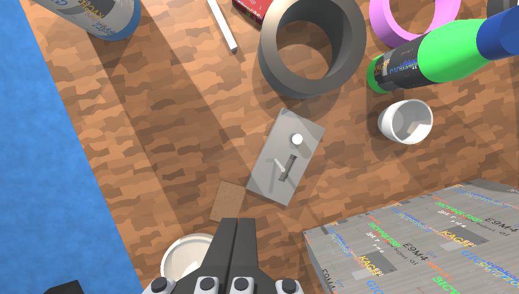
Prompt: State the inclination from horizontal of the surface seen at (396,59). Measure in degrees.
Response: 90

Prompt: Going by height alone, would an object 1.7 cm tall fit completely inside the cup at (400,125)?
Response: yes

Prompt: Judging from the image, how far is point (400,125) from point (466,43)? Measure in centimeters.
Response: 13.0

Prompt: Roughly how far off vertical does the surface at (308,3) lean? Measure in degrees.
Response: 0

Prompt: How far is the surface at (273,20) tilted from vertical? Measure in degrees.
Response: 90

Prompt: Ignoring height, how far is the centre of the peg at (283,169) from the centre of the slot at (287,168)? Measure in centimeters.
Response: 1.8

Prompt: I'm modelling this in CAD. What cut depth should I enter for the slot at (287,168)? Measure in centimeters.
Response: 0.9

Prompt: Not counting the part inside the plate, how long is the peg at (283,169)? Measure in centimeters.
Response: 4.9

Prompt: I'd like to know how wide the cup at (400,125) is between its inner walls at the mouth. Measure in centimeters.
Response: 4.6

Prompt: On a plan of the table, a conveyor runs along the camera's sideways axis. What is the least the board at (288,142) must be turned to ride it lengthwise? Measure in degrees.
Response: 65

